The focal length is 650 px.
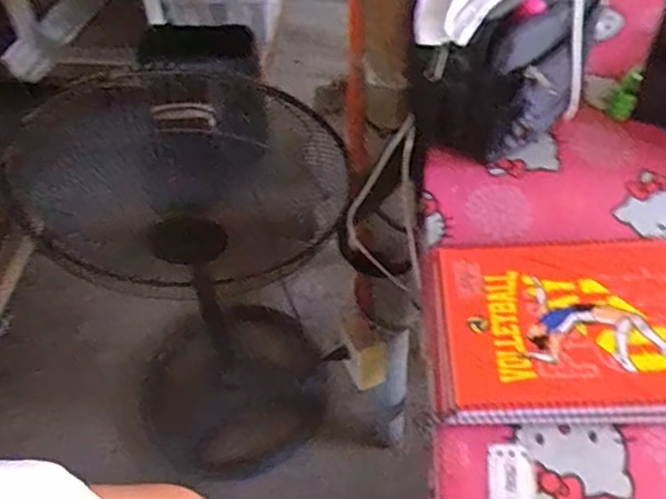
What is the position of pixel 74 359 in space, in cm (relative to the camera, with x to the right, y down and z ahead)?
(-59.9, 25.7, 152.8)

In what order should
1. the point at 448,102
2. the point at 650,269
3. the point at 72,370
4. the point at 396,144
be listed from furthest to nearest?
the point at 72,370 → the point at 396,144 → the point at 448,102 → the point at 650,269

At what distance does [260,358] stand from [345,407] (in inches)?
9.77

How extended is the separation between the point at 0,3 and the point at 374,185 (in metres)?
1.66

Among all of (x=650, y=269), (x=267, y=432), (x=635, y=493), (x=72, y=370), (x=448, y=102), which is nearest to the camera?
(x=635, y=493)

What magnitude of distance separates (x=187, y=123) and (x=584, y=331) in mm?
583

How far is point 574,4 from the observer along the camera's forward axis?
1.896 feet

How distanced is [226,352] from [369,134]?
2.959 feet

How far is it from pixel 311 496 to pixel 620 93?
96.7 centimetres

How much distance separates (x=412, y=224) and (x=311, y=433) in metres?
0.73

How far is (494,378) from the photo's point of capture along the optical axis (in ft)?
1.56

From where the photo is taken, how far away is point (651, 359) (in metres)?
0.47

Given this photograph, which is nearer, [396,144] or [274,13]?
[396,144]

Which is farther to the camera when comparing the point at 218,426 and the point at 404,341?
the point at 218,426

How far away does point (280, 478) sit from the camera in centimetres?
131.0

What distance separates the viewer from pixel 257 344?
150.9 cm

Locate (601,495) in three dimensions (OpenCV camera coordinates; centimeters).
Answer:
(18.4, 16.9, 44.1)

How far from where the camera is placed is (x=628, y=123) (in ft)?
2.18

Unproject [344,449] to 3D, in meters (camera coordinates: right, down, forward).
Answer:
(0.023, 0.407, 1.323)

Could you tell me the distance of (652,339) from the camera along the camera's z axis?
48.4 centimetres

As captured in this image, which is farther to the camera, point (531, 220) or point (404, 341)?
point (404, 341)

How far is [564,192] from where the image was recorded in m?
0.63

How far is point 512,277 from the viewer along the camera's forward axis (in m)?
0.53
